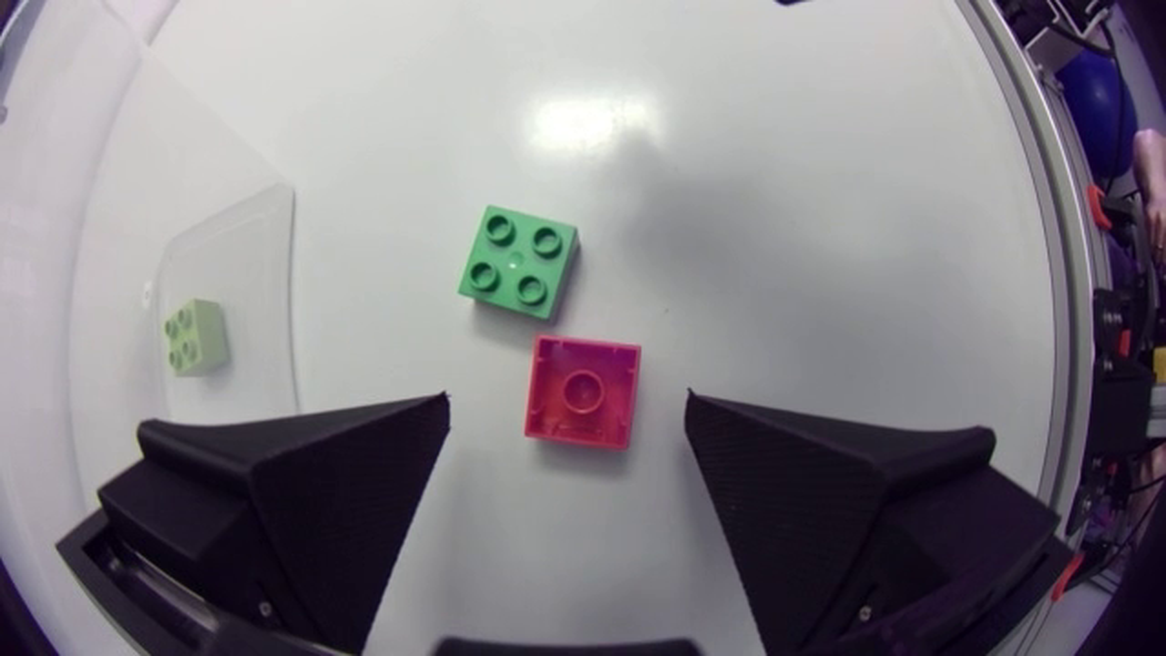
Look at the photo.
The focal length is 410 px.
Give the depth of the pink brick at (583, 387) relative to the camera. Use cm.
12.4 centimeters
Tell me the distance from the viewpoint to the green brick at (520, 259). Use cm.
13.1 centimeters
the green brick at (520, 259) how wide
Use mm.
32 millimeters
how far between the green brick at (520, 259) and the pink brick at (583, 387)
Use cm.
4.5 centimeters
